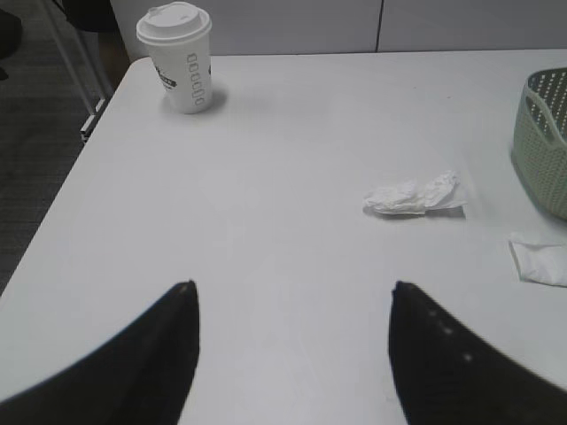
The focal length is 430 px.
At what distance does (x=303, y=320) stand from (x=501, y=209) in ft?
0.802

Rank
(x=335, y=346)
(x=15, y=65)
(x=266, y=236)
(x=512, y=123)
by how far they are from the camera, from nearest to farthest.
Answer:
(x=335, y=346)
(x=266, y=236)
(x=512, y=123)
(x=15, y=65)

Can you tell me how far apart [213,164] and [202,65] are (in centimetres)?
13.0

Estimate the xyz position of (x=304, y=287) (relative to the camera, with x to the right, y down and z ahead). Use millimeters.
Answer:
(17, 81, 401)

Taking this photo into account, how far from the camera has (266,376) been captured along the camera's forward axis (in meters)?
0.346

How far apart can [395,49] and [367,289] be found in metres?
0.450

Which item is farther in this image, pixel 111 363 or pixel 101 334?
pixel 101 334

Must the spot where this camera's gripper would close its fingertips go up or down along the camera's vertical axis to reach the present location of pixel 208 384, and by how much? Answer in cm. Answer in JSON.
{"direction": "down", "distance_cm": 11.2}

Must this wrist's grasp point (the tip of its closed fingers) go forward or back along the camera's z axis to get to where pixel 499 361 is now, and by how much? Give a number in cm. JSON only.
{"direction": "back", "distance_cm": 4.0}

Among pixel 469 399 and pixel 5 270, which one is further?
pixel 5 270

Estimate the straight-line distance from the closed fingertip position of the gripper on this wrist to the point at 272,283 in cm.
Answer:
28.9

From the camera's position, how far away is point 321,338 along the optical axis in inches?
14.42

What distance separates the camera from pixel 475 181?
1.606ft

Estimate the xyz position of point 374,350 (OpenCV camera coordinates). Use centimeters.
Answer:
(7.2, 12.3, 35.8)

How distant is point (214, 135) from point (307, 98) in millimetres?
147

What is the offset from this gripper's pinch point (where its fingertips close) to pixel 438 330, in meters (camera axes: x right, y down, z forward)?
(0.029, -0.005, -0.030)

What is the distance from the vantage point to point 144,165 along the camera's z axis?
1.720 ft

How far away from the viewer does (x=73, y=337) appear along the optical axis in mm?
373

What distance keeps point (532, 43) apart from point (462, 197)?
15.69 inches

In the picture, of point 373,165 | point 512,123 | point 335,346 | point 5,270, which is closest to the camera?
point 335,346

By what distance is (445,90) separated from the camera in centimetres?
61.7

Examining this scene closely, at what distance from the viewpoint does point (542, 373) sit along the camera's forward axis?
0.342 meters

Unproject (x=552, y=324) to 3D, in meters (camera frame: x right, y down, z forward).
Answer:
(0.223, 0.105, 0.369)

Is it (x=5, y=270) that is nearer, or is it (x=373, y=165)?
(x=373, y=165)

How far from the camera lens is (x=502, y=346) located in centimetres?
35.7

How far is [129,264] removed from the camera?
1.390 feet

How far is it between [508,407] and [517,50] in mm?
756
